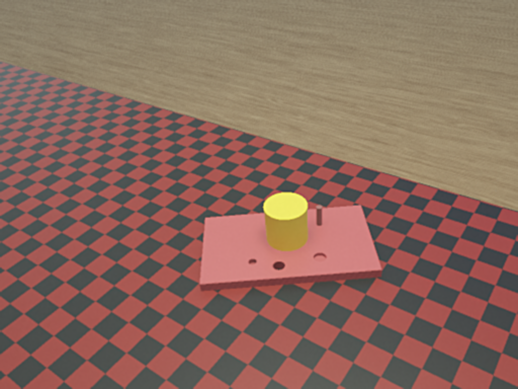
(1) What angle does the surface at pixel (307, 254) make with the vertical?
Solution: ~90 degrees.
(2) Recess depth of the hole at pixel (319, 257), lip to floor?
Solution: ~0.4 cm.
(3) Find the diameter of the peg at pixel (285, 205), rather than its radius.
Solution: ~3.9 cm.
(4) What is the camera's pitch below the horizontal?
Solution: ~36 degrees.
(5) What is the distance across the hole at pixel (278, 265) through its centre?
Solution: ~1.1 cm.
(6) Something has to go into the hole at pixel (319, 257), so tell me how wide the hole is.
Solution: ~1.2 cm.
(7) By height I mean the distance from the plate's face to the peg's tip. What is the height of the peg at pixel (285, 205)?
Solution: ~3.7 cm.
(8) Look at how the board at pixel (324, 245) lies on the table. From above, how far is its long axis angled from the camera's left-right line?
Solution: ~2 degrees.
